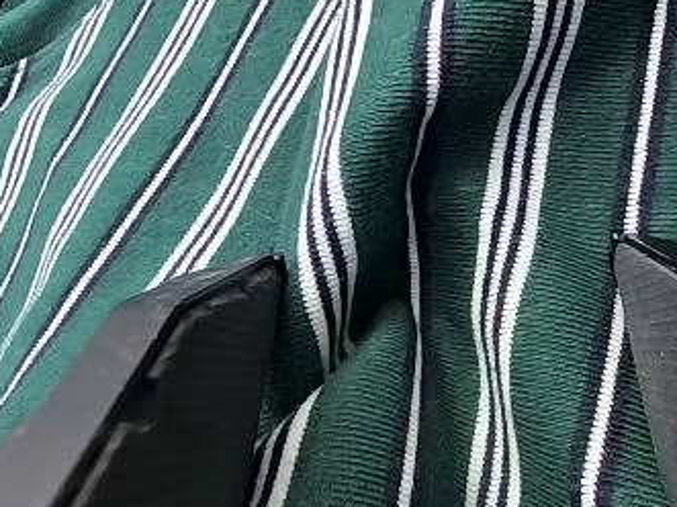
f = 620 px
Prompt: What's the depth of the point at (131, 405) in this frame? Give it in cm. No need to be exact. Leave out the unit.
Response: 6

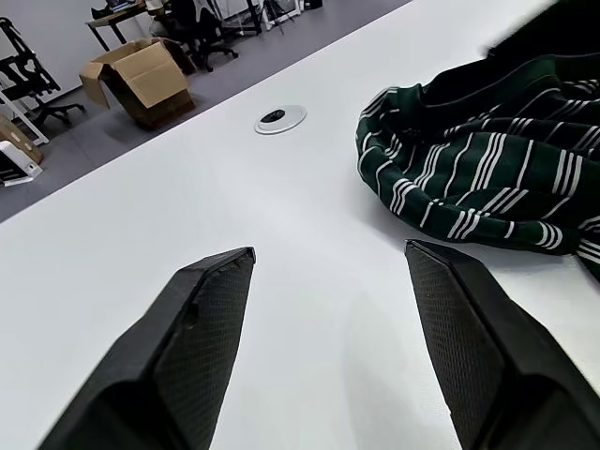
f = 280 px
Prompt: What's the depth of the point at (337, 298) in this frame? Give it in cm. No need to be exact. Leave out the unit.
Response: 19

